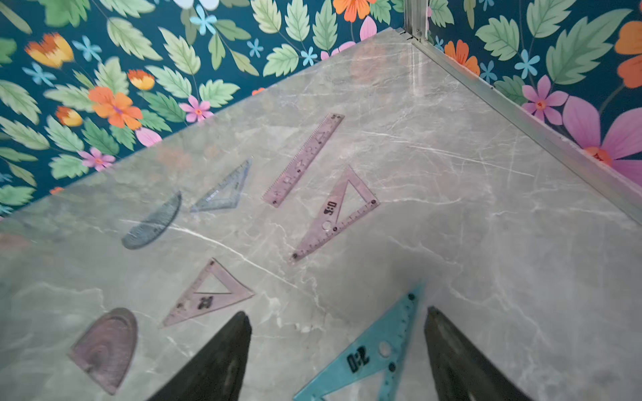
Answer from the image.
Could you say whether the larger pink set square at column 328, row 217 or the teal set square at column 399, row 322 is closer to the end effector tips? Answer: the teal set square
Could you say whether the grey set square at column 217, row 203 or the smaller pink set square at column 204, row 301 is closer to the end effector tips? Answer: the smaller pink set square
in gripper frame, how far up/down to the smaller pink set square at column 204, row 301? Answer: down by 11.4 centimeters
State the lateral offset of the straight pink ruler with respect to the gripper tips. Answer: left by 4.2 centimeters
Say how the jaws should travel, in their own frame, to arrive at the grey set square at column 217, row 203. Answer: left by 16.3 centimeters, down by 6.3 centimeters, forward by 21.4 centimeters
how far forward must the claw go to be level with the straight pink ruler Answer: 23.2 centimeters
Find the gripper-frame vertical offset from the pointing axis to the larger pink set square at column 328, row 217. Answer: down by 4.3 centimeters
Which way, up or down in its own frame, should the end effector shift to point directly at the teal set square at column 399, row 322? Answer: down
